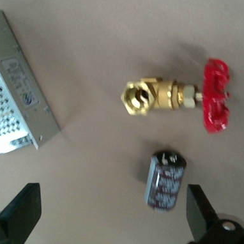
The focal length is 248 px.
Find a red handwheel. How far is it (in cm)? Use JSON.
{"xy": [216, 96], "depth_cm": 15.7}
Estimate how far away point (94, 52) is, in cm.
21.7
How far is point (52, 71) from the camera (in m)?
0.236
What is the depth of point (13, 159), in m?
0.289
